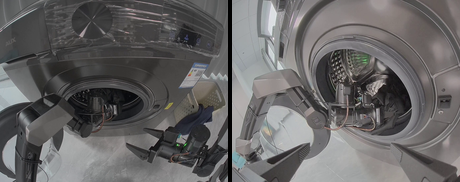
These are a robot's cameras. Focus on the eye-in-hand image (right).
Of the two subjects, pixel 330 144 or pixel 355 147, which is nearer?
pixel 355 147

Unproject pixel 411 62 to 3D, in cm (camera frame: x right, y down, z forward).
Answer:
(8.5, -4.0, 9.4)

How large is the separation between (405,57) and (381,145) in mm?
316

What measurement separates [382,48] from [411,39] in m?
0.04

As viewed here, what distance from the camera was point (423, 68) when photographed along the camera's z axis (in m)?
0.09

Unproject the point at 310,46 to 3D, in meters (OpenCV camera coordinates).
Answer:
(-0.086, -0.110, 0.191)

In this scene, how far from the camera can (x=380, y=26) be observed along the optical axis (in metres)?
0.09

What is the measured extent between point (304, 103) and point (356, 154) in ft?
1.91

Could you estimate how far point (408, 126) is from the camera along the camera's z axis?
5.87 inches

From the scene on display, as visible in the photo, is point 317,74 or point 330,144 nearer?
point 317,74

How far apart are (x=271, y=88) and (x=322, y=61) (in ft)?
0.50

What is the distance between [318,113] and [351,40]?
0.18 meters

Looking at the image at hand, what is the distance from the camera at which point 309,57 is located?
22.4cm

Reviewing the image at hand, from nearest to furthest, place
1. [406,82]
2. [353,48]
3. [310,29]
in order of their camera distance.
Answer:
[406,82]
[353,48]
[310,29]

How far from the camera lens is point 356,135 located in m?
0.36

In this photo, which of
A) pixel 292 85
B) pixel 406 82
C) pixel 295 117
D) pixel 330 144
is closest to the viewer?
pixel 406 82

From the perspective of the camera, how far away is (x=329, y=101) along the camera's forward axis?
13.68 inches

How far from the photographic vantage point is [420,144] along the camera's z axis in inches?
5.85

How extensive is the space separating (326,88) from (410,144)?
34.1 cm

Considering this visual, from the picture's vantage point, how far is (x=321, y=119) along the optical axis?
0.21 metres

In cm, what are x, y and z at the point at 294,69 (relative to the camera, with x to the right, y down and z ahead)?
(-20.9, -9.0, 31.5)

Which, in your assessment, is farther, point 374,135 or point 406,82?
point 374,135

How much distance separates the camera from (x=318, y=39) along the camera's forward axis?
0.16m
